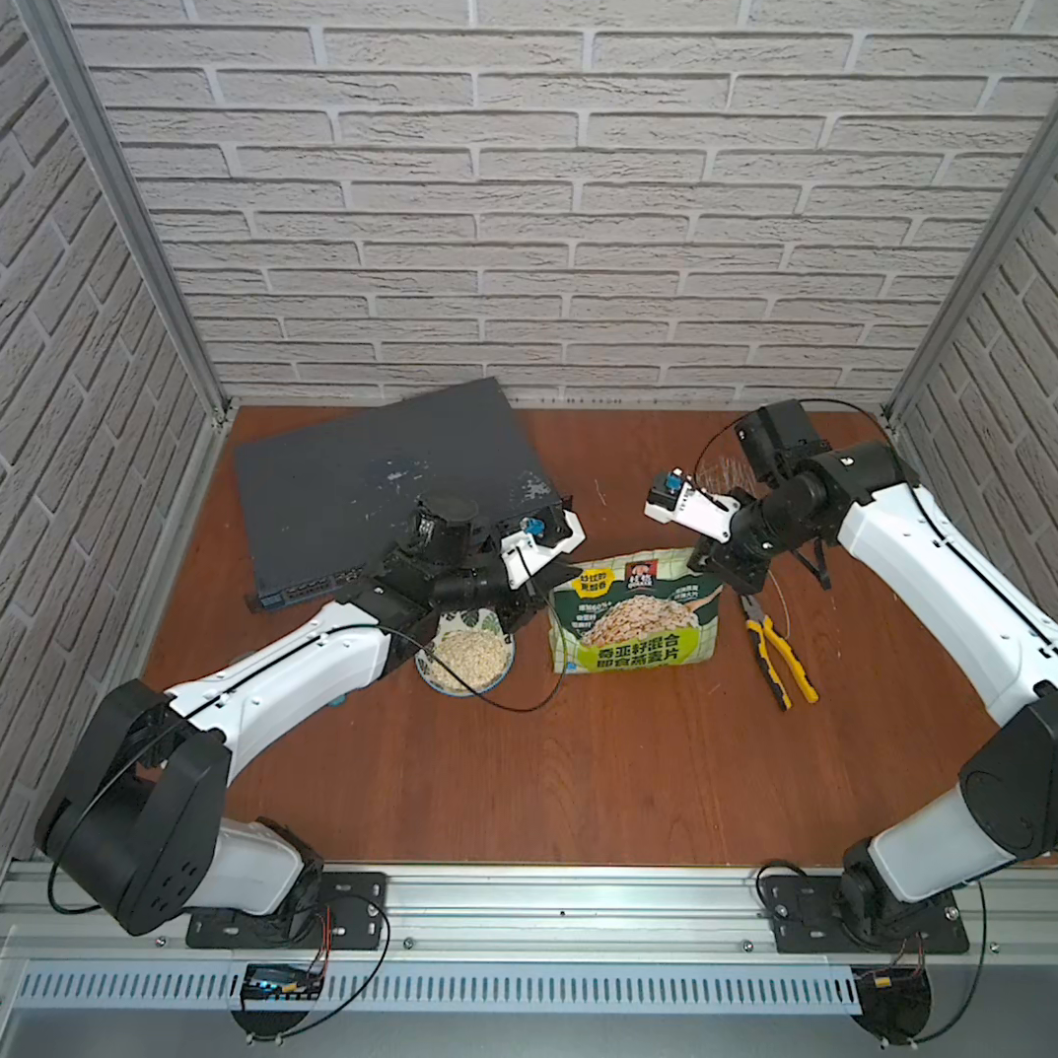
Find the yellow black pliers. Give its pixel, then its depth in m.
(762, 629), 0.954 m
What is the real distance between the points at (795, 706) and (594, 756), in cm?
26.2
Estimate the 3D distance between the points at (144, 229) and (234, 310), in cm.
17.3
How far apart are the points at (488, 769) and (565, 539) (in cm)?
34.0
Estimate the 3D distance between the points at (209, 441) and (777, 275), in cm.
97.3
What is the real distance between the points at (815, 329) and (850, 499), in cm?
68.4
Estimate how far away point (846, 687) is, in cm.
92.2
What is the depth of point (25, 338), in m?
0.79
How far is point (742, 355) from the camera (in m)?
1.20
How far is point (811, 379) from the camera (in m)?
1.23
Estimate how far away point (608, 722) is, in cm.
89.0
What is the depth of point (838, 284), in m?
1.08
